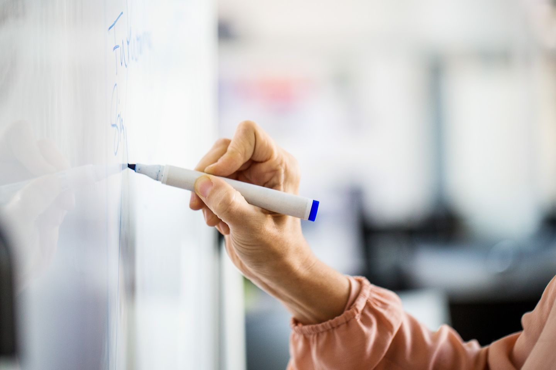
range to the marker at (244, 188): 37.9 cm
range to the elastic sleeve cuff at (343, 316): 45.8 cm
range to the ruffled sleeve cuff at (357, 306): 46.1 cm
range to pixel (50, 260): 26.5 cm
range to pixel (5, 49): 24.2 cm
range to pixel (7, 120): 24.3 cm
